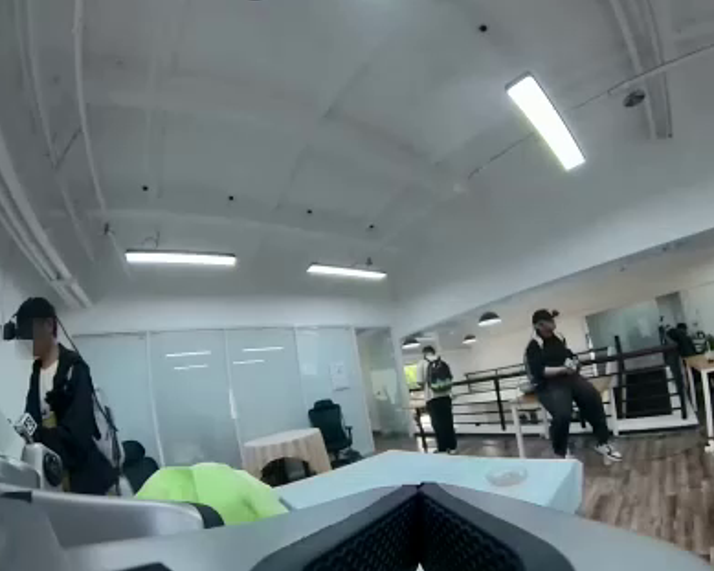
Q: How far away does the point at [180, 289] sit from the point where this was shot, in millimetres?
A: 3766 millimetres
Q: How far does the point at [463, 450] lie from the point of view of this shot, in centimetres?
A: 310.2 centimetres
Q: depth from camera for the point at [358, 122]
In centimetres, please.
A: 271.2 centimetres
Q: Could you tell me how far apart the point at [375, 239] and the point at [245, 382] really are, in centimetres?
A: 282.5 centimetres
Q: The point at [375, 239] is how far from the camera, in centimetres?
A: 443.7 centimetres
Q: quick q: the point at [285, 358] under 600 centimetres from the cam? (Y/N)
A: Y
